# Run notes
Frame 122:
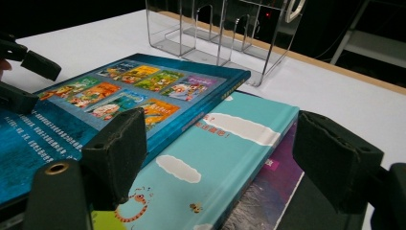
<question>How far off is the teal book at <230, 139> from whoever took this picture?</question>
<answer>approx. 16.1 cm</answer>
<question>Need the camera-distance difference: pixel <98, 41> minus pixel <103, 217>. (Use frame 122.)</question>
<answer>approx. 29.7 cm</answer>
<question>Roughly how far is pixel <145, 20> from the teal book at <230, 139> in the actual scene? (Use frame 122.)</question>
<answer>approx. 46.9 cm</answer>
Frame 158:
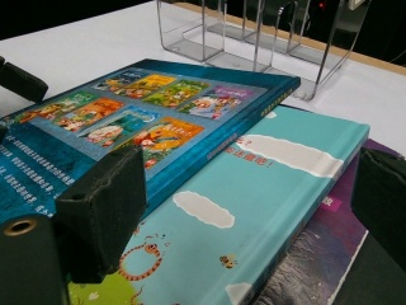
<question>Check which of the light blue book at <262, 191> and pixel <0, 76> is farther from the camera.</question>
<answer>pixel <0, 76></answer>
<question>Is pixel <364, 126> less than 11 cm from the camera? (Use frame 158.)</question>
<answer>no</answer>
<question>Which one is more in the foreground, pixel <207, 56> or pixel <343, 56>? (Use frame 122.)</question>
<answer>pixel <207, 56></answer>
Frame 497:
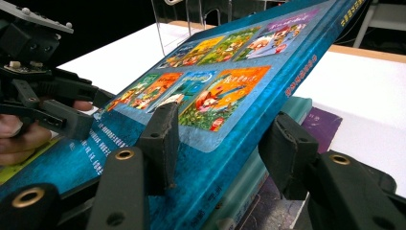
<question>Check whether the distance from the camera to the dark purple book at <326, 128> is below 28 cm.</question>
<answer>yes</answer>
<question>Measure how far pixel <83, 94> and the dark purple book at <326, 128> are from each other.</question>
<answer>approx. 26.6 cm</answer>
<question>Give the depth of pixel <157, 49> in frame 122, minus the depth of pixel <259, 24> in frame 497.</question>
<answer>21.2 cm</answer>
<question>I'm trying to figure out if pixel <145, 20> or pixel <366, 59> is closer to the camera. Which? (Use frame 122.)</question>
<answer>pixel <145, 20></answer>
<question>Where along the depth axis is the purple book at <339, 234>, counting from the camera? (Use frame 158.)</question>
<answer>approx. 14.1 cm</answer>
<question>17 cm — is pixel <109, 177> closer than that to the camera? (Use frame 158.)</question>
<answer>yes</answer>
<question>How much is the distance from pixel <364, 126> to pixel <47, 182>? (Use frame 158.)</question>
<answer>approx. 19.9 cm</answer>
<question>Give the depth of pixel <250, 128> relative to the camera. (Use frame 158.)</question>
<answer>approx. 19.2 cm</answer>
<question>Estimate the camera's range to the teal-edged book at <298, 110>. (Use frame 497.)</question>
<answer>approx. 18.0 cm</answer>
